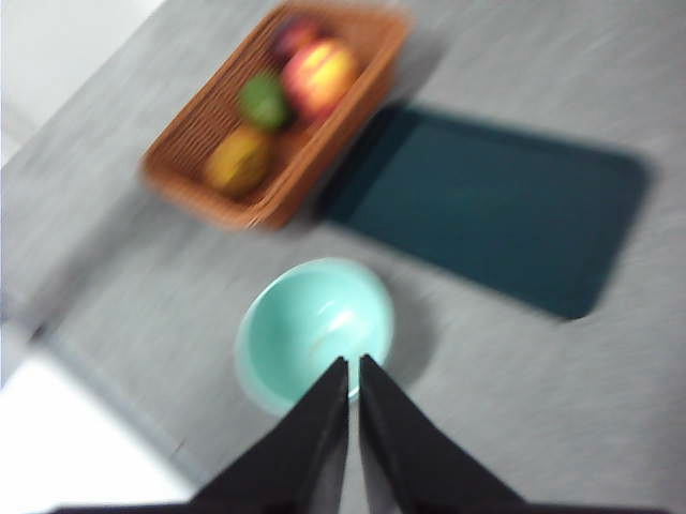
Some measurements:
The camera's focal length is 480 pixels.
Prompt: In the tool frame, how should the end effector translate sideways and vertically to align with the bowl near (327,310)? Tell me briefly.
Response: Move the gripper 2.1 centimeters left and 12.5 centimeters down.

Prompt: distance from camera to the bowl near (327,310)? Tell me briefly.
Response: Around 42.2 centimeters.

